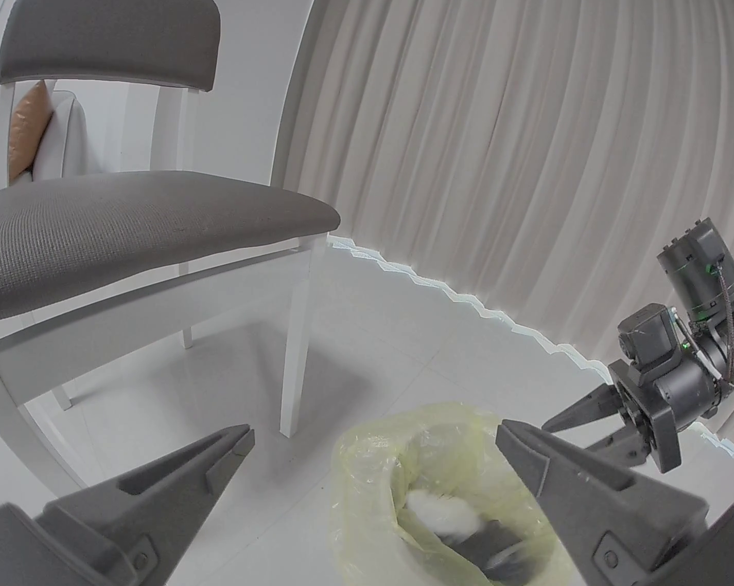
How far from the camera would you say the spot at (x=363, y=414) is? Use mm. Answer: 587 mm
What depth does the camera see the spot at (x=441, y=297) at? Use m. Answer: 1.37 m
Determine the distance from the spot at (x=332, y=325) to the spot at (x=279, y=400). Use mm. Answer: 362 mm
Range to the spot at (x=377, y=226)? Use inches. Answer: 64 in
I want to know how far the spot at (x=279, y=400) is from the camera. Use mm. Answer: 560 mm
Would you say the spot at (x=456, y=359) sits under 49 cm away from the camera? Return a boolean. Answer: false
